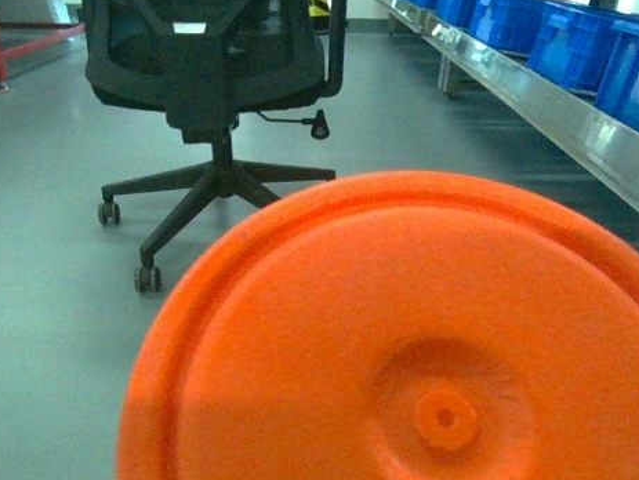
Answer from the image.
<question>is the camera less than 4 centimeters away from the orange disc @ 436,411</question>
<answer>No.</answer>
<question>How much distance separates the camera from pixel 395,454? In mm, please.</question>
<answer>83 millimeters.</answer>
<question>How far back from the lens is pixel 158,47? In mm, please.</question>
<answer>995 millimeters.</answer>
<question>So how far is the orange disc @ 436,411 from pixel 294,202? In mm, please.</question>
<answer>40 millimeters.</answer>
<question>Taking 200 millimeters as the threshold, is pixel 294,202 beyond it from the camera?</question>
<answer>No.</answer>
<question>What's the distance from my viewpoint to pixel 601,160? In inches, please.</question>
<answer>40.9 inches.</answer>
